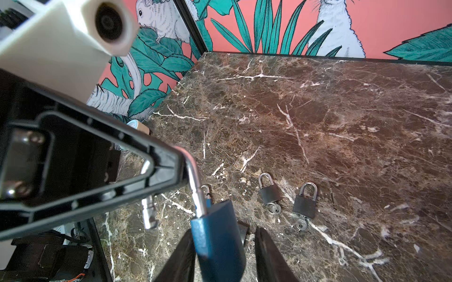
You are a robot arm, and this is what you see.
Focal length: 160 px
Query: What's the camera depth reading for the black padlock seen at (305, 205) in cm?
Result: Somewhere near 26.5cm.
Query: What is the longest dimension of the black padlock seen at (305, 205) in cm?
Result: 6.0cm.
